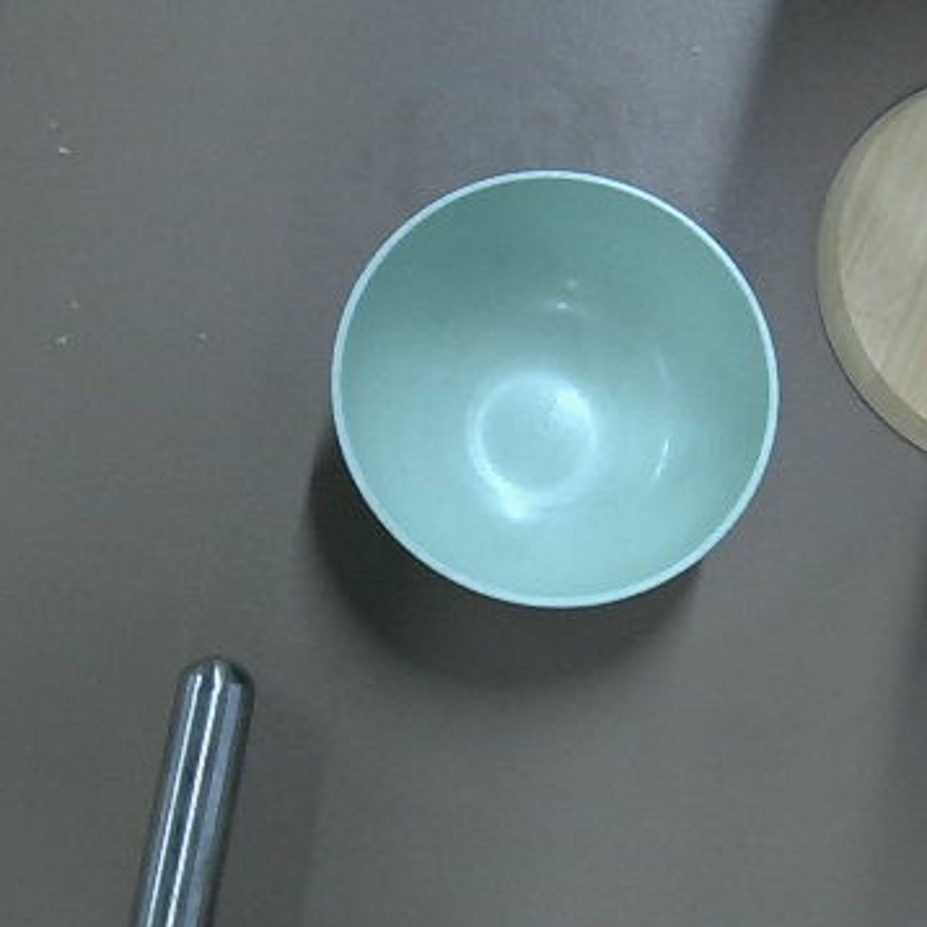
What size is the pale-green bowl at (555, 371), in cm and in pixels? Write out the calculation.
Physical span ≈ 13.3 cm
Edges: (332, 388), (775, 388)
Apparent span = 775 - 332 = 443 px
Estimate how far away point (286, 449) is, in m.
0.404
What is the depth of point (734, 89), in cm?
43.4
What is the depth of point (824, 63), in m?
0.438
